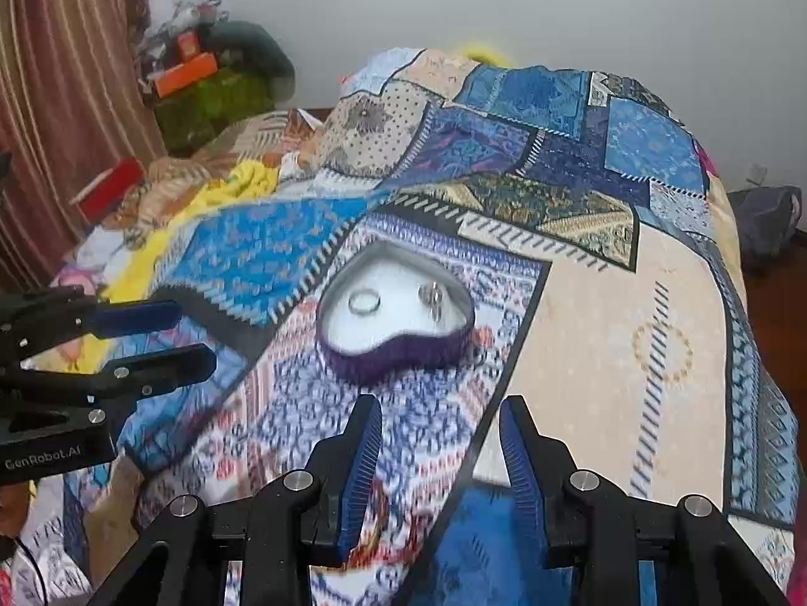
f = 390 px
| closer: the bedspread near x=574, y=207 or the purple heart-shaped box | The purple heart-shaped box. |
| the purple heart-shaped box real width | 10.0 cm. |
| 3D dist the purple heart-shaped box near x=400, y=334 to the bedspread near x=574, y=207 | 23.5 cm. |
